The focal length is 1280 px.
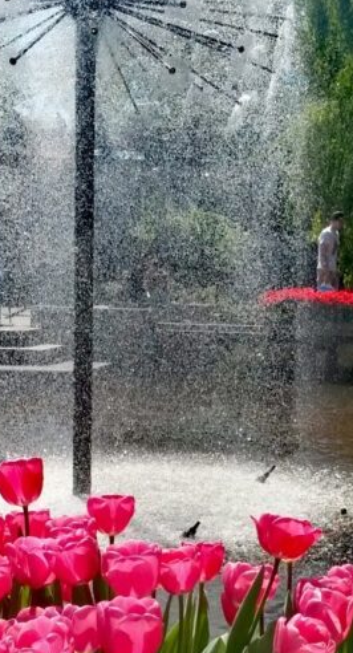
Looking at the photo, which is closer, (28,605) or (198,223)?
(28,605)

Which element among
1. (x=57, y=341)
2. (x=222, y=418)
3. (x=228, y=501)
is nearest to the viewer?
(x=228, y=501)

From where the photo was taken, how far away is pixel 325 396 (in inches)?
576

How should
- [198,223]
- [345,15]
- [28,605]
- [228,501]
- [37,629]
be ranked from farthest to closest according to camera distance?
[198,223] → [345,15] → [228,501] → [28,605] → [37,629]

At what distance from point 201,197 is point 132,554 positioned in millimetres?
31995

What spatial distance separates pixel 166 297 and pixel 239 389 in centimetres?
1181

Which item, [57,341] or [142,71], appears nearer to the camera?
[142,71]

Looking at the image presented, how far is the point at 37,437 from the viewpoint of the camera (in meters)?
10.4

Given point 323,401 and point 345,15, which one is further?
point 345,15

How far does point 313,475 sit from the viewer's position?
29.1 feet

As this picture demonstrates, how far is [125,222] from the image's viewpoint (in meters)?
32.9

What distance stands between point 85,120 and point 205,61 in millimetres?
1116

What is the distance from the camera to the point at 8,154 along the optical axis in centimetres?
2607

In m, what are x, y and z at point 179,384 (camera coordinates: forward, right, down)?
(15.88, 0.04, 0.72)

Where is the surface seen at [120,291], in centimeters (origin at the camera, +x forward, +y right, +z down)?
(2686, -117, -72)

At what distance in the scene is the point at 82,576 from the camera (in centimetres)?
188

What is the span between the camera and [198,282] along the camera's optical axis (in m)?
29.5

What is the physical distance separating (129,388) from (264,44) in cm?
774

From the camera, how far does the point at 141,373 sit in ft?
57.7

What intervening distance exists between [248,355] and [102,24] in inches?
356

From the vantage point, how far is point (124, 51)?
328 inches

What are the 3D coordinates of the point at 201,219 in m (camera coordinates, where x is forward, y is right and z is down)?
(33.32, 0.63, -2.73)

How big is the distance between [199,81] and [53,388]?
231 inches
